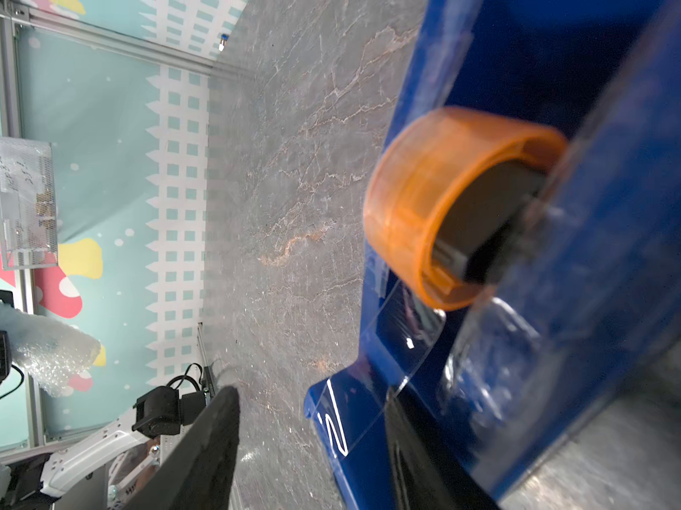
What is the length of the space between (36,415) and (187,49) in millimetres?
996

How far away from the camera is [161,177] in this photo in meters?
0.760

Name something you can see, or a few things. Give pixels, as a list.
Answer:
- blue tape dispenser [573,66]

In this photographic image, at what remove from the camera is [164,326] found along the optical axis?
845mm

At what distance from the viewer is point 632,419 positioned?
0.090 meters

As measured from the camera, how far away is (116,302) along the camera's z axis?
2.487 ft

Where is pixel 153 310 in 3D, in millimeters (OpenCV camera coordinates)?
(-570, 155, 817)

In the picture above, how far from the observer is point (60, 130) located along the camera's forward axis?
61.8 centimetres

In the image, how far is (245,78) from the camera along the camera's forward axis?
41.7 cm

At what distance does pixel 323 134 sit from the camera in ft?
0.750

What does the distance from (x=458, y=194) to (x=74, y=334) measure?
0.591m

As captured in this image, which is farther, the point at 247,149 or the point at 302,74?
the point at 247,149

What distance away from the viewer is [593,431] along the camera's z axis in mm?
96

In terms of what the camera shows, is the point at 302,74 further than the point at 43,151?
No

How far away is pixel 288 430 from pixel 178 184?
0.742 meters

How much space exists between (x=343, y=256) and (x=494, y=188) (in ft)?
0.521

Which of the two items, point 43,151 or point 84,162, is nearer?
point 43,151

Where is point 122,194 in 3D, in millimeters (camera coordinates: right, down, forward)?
(-592, -153, 715)
